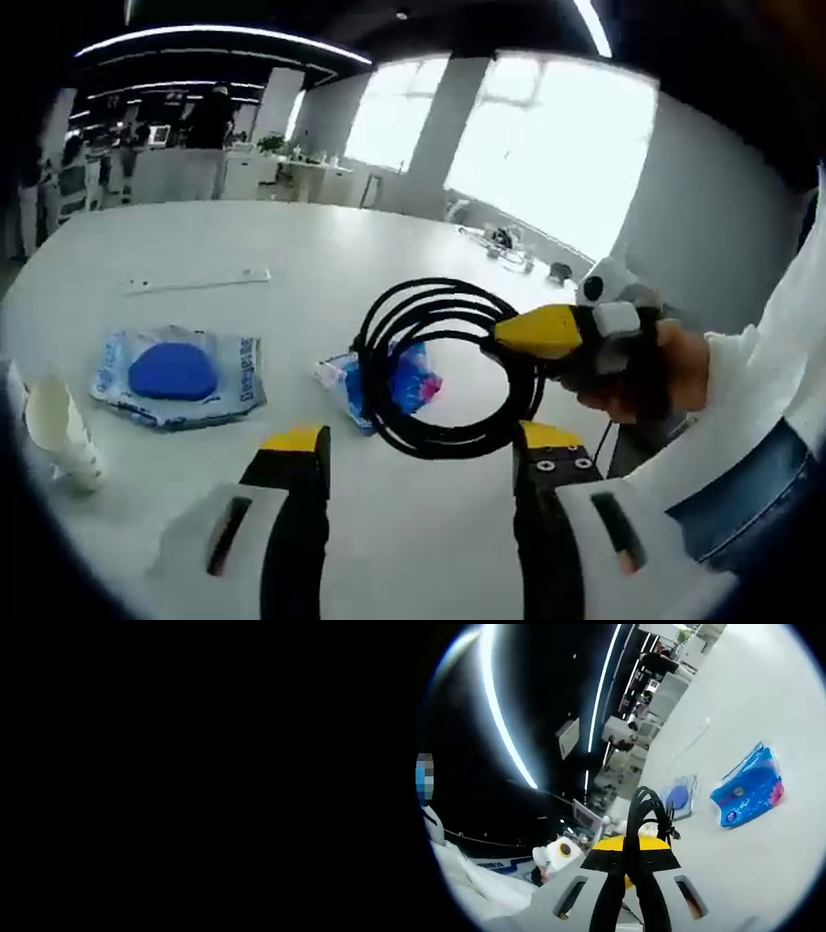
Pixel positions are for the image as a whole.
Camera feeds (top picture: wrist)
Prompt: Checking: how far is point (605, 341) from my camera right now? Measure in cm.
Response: 12.9 centimetres

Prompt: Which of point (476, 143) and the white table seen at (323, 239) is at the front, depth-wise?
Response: the white table seen at (323, 239)

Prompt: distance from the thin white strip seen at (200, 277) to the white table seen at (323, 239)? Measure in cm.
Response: 35.7 centimetres

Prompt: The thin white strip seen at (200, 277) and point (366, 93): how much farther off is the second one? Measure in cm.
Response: 299.9 centimetres

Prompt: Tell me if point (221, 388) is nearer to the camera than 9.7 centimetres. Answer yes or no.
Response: no

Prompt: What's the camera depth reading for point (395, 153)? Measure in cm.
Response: 309.6 centimetres

